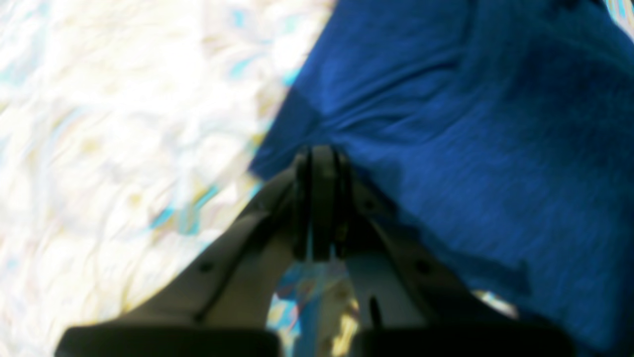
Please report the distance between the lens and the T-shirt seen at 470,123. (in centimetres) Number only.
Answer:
14.9
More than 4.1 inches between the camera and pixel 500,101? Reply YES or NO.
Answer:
YES
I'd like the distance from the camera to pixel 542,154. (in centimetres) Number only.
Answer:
14.5
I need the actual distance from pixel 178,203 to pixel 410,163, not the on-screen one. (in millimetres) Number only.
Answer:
138
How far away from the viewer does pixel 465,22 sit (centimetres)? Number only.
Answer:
14.5
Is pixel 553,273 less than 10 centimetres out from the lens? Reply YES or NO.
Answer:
NO
